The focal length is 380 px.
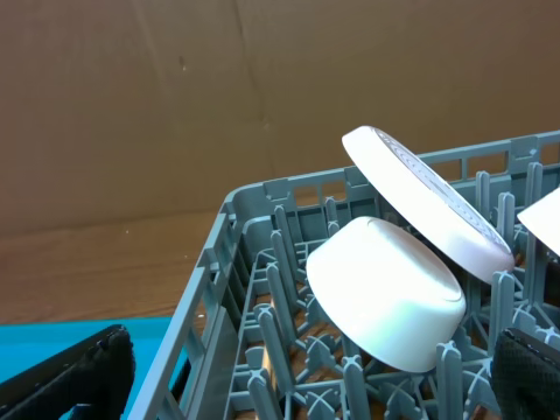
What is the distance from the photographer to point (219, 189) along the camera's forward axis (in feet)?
2.159

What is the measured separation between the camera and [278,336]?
25.6 cm

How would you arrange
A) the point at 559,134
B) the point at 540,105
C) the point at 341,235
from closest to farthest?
1. the point at 341,235
2. the point at 559,134
3. the point at 540,105

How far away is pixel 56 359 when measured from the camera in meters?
0.078

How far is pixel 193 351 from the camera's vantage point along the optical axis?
264mm

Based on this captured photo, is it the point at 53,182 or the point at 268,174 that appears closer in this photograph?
the point at 268,174

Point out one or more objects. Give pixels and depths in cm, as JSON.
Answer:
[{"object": "bowl", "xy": [391, 291], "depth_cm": 21.9}]

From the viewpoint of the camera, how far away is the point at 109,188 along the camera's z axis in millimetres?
693

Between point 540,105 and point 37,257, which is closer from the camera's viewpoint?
point 540,105

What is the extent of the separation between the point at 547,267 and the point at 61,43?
692 mm

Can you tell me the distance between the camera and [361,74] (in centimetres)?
54.1

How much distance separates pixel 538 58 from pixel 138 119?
604 mm

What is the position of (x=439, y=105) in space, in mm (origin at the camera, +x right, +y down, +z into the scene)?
(236, -154, 540)

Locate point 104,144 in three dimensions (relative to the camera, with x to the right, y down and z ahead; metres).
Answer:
(-0.291, -0.110, 0.656)

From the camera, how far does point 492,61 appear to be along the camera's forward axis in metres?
0.503

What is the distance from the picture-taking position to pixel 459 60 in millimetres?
510

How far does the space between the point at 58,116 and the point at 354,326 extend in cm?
62.7

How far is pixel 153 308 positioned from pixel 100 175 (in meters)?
0.336
